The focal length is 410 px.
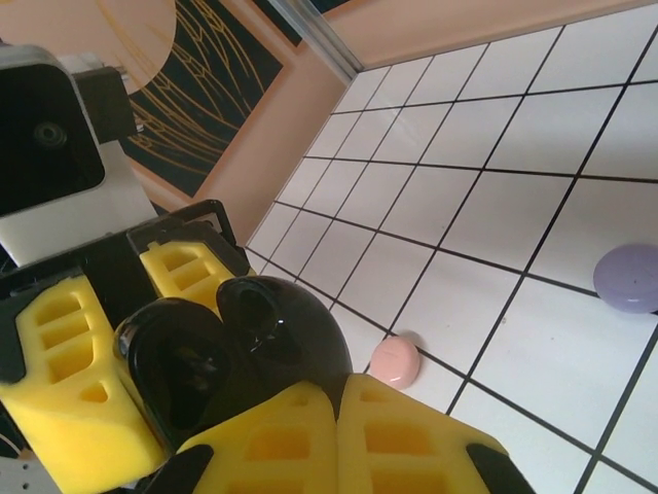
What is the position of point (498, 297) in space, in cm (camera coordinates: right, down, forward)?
(14.6, 4.0, 34.8)

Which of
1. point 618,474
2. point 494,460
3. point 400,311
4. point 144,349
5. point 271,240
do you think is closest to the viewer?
point 494,460

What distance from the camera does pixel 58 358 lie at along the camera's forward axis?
0.321 feet

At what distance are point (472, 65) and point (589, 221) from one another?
0.313 meters

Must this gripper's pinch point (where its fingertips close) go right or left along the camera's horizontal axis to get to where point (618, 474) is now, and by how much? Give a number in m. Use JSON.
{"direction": "right", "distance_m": 0.169}

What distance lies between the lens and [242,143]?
76.8 centimetres

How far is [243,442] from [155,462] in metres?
0.035

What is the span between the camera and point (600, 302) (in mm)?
290

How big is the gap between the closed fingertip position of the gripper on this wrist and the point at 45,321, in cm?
8.3

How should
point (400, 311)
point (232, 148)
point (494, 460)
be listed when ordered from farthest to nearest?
point (232, 148) → point (400, 311) → point (494, 460)

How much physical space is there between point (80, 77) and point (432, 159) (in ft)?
1.415

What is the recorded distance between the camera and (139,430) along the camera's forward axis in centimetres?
8.4

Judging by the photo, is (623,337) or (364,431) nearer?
(364,431)

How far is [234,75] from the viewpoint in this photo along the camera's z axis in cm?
73.7

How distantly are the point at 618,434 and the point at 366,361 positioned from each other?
21.8 centimetres

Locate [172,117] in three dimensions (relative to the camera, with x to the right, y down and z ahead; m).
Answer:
(-0.271, -0.231, 0.700)

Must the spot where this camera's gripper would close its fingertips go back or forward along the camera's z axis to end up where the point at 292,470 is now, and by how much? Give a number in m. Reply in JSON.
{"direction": "back", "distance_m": 0.036}

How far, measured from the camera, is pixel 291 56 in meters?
0.782

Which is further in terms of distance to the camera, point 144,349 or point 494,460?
point 144,349

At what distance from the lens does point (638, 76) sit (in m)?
0.360

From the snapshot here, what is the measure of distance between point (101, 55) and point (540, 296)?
0.698 metres

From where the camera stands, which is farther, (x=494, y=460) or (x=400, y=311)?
(x=400, y=311)

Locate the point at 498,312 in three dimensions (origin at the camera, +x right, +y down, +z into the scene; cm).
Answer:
(14.3, 5.1, 34.1)

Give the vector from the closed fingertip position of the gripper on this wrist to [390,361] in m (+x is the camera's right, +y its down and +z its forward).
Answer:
(0.054, 0.066, 0.277)

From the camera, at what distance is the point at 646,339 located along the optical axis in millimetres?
261

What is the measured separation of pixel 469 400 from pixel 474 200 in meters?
0.203

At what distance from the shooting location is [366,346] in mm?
425
